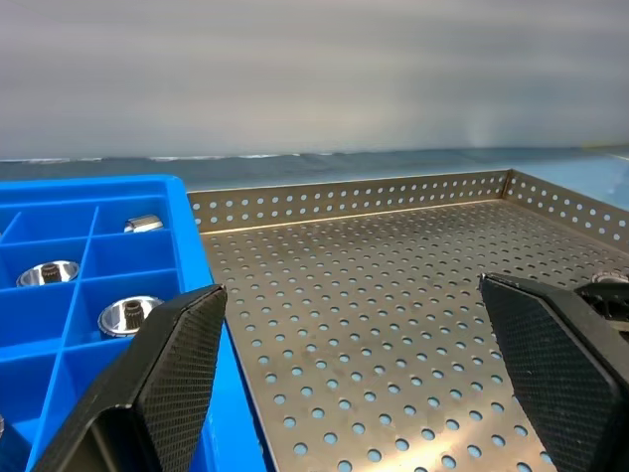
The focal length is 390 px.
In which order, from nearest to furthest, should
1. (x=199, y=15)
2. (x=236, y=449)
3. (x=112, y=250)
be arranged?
(x=236, y=449) < (x=112, y=250) < (x=199, y=15)

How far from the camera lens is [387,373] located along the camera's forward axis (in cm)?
21.8

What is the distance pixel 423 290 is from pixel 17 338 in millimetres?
256

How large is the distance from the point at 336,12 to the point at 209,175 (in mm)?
290

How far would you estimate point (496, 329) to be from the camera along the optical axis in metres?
0.10

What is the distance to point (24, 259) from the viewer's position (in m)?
0.22

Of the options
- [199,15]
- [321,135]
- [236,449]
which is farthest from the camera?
[321,135]

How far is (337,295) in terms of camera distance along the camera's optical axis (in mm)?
281

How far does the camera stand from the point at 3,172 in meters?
0.43

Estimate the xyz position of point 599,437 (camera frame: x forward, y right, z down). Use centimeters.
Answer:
(6.1, 4.5, 3.2)

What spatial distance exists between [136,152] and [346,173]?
0.919ft

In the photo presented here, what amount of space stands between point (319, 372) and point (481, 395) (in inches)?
3.47

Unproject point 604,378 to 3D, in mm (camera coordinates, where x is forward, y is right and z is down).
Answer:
(60, 45, 22)

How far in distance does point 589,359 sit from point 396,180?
385 mm

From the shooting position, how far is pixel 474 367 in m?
0.23

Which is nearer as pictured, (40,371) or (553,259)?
(40,371)

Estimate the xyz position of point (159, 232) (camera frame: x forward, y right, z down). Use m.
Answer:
(0.244, -0.096, -0.002)

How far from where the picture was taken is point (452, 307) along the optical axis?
0.28 metres

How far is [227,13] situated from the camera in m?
0.48

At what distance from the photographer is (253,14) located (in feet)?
1.62

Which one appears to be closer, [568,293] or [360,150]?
[568,293]

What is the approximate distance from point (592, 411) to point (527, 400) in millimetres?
21

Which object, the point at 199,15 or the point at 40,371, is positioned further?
the point at 199,15
